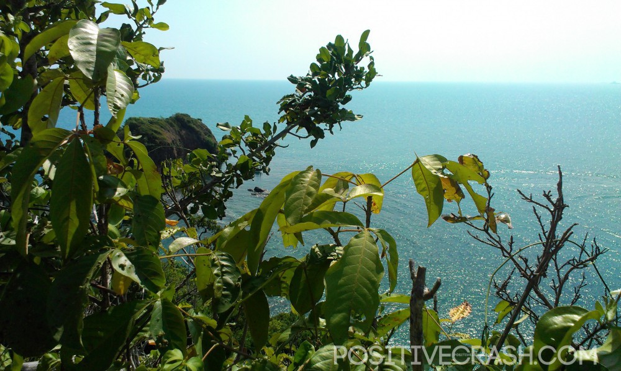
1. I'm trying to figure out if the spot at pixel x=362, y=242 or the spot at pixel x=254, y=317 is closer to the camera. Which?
spot at pixel x=362, y=242
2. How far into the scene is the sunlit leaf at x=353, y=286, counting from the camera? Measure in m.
0.572
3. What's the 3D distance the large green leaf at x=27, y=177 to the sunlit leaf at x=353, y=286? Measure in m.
0.436
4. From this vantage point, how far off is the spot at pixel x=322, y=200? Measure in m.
0.722
